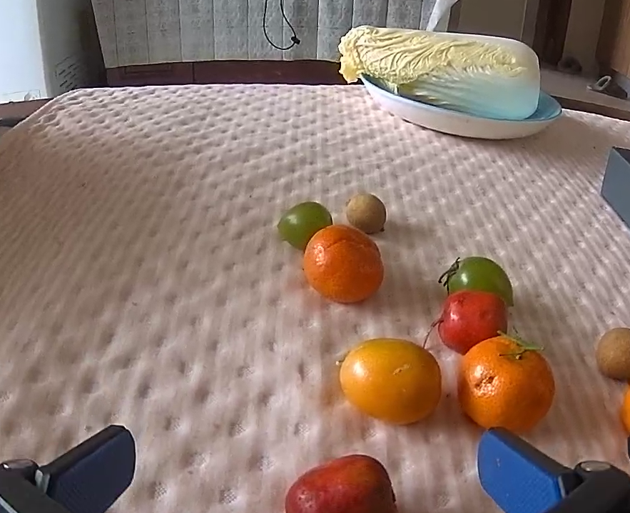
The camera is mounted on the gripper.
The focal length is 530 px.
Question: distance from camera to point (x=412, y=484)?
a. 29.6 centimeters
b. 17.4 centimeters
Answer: b

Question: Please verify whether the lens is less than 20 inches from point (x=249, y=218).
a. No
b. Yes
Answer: b

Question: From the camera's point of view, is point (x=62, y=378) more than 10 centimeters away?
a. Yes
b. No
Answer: a

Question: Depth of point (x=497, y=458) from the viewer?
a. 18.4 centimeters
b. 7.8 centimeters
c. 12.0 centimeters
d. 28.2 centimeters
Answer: c

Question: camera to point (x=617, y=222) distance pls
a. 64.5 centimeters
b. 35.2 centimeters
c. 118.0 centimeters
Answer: b

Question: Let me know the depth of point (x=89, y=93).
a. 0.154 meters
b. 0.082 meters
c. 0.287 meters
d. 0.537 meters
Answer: d

